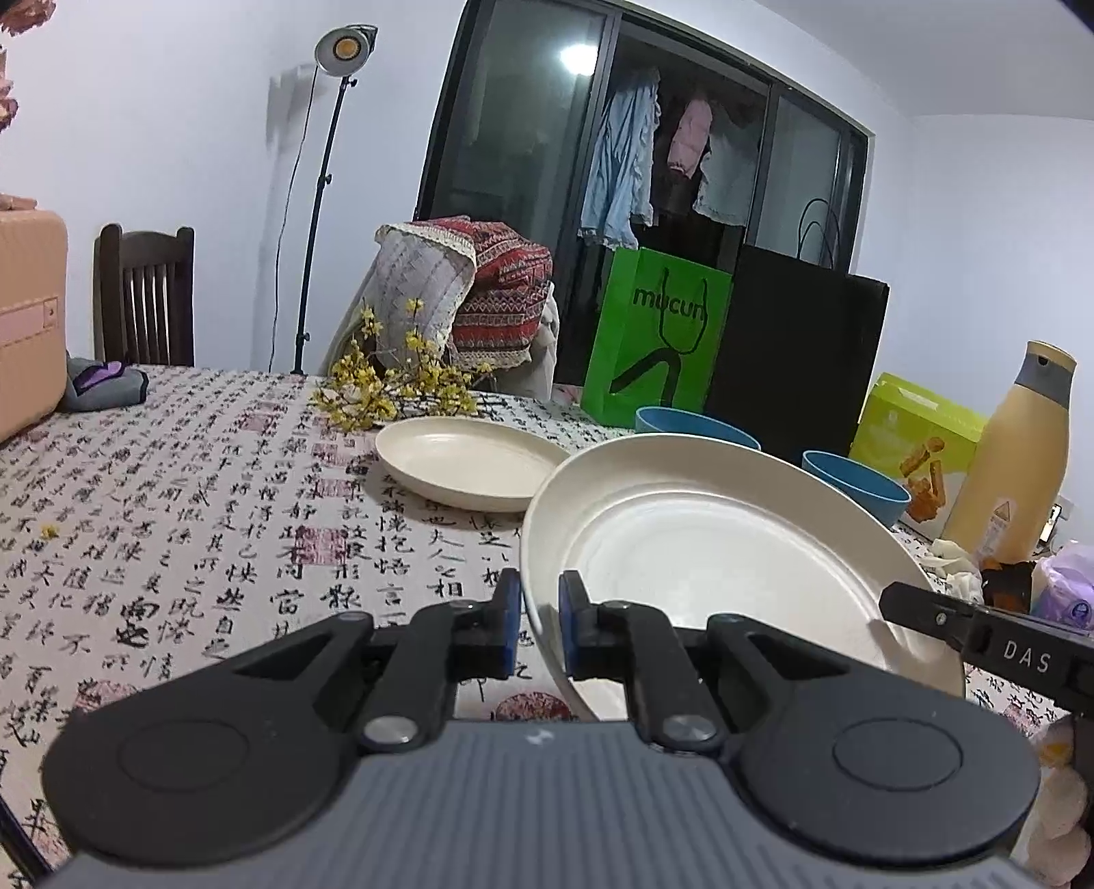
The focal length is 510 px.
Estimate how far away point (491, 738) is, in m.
0.059
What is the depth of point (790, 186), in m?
2.346
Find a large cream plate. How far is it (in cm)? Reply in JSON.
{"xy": [689, 526], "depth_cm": 23.2}
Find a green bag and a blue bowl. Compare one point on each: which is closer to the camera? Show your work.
Green bag: at (662, 316), depth ≈ 74.8 cm
Blue bowl: at (875, 498), depth ≈ 47.5 cm
Compare the depths: 47.5 < 74.8
Closer: blue bowl
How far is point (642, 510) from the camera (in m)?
0.230
